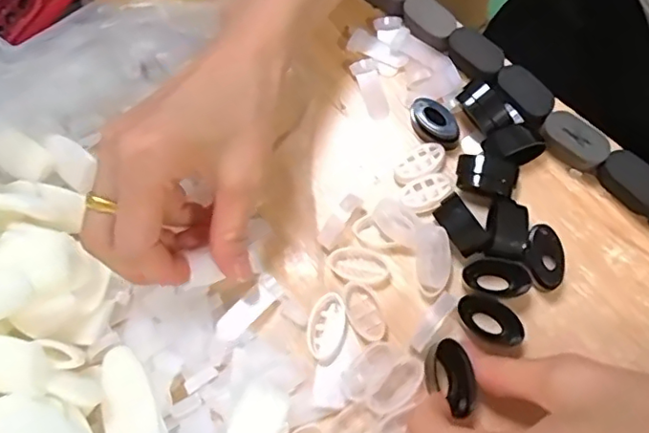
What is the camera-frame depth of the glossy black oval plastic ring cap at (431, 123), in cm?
32.6
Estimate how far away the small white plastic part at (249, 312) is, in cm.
29.7
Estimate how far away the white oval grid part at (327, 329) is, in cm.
29.2
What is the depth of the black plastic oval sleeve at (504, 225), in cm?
30.4
